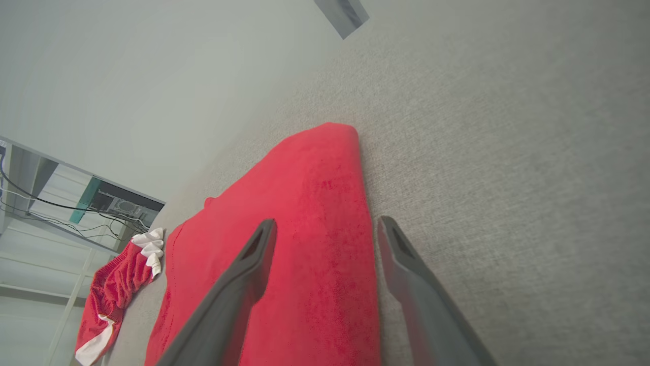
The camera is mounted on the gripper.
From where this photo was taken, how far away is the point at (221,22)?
0.518 metres
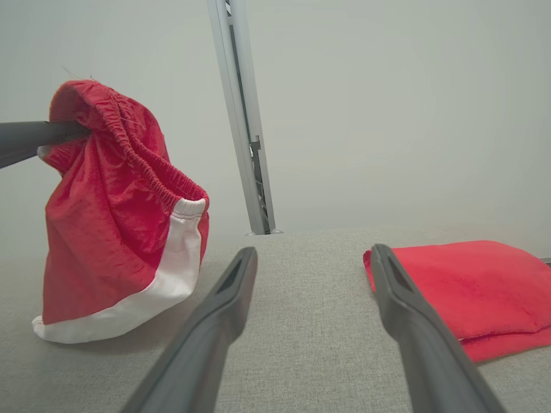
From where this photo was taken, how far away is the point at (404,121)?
0.668 metres
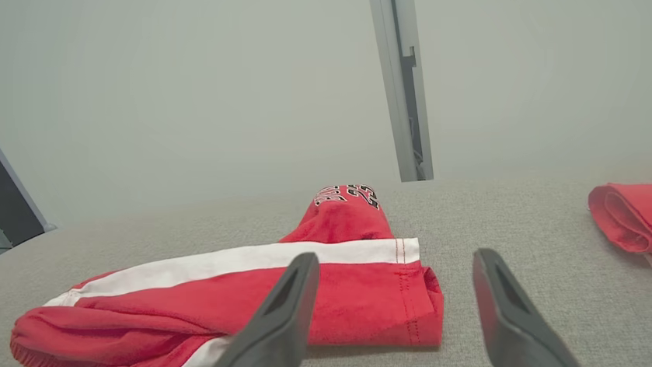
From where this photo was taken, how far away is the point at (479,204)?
0.370 metres
